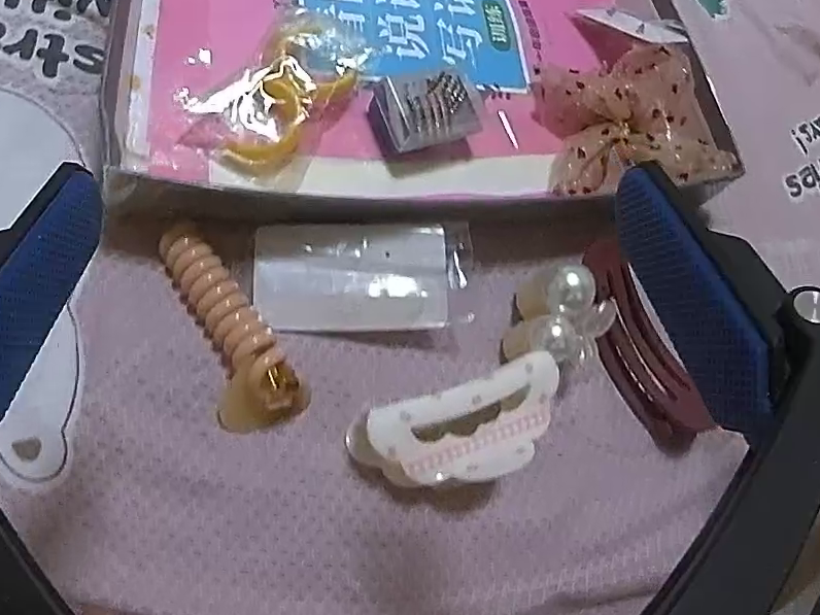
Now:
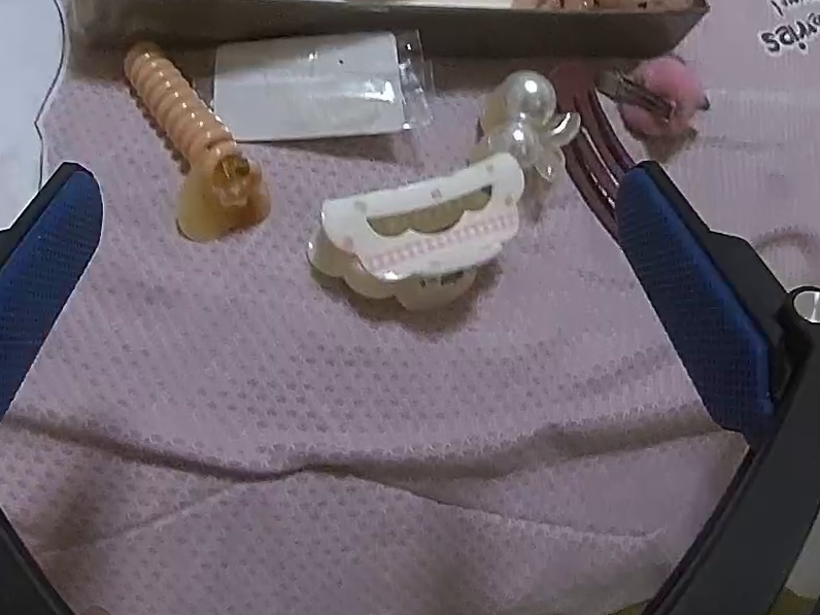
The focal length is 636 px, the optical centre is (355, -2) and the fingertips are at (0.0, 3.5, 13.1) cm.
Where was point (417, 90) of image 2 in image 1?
[462, 286]
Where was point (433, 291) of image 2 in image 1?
[466, 486]
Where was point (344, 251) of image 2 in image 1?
[387, 458]
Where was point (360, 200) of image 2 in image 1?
[403, 408]
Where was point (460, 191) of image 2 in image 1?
[500, 394]
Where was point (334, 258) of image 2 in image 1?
[374, 457]
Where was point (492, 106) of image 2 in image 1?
[531, 293]
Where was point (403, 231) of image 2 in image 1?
[442, 435]
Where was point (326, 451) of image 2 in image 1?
out of view
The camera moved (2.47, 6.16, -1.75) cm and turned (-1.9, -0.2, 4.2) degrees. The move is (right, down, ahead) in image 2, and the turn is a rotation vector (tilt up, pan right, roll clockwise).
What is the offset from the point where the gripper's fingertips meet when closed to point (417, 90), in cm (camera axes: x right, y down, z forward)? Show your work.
Match in image 1: (462, 286)
Lens distortion: too large to triangulate
Depth by eye ≈ 23.9 cm
Right of the camera = (x - centre x) · depth / focal length = (417 - 355) · 23.9 / 636 = 2.3 cm
Down from the camera = (y - centre y) · depth / focal length = (90 - (-2)) · 23.9 / 636 = 3.5 cm
Offset = (right, down, depth) - fingertips = (2.3, 3.5, 23.9) - (0.0, 3.5, 13.1) = (2.3, 0.0, 10.8) cm
Between the fingers? no
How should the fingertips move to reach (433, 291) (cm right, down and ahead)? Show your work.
Match in image 1: (466, 486)
Lens distortion: too large to triangulate
Depth by eye ≈ 19.5 cm
Right of the camera ≈ 2.6 cm
Down from the camera ≈ 9.8 cm
Offset = (right, down, depth) - fingertips = (2.6, 9.8, 19.5) - (0.0, 3.5, 13.1) = (2.6, 6.3, 6.4) cm
Between the fingers? no
